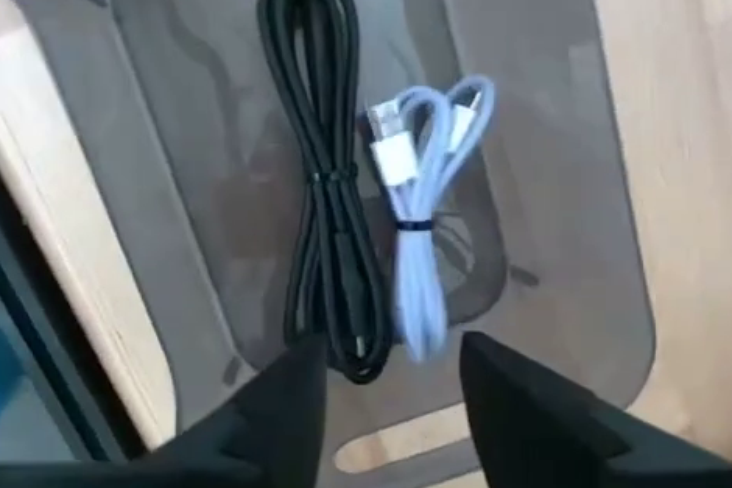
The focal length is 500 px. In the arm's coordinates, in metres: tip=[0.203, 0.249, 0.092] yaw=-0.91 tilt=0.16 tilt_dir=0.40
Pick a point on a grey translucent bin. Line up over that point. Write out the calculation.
Grey translucent bin: pixel (150, 47)
Going straight down, the gripper lands at: (379, 282)
Gap right in the image: about -0.081 m
Gap up in the image: about 0.080 m
Image right, in the arm's axes = (cos(yaw), sin(yaw)) = (cos(-0.91), sin(-0.91)) = (0.614, -0.790)
Image up, in the arm's axes = (-sin(yaw), cos(yaw)) = (0.790, 0.614)
Move = gap right * image right + gap up * image up = -0.081 * (0.614, -0.790) + 0.080 * (0.790, 0.614) = (0.013, 0.113) m
Target = tip + move = (0.203, 0.249) + (0.013, 0.113) = (0.216, 0.362) m
Length of the move = sqrt(0.013^2 + 0.113^2) = 0.114 m
Lined up to begin with (within 0.02 m)? 0.114 >= 0.02, so no
